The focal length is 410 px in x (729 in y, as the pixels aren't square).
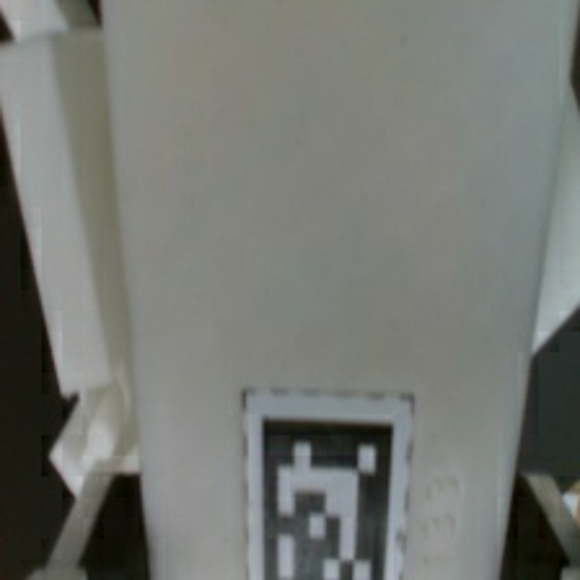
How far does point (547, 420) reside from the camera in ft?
0.841

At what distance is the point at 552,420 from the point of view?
0.842ft

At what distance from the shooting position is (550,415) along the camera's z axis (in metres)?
0.256

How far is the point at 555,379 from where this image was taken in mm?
250

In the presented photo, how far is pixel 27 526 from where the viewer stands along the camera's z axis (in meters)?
0.254
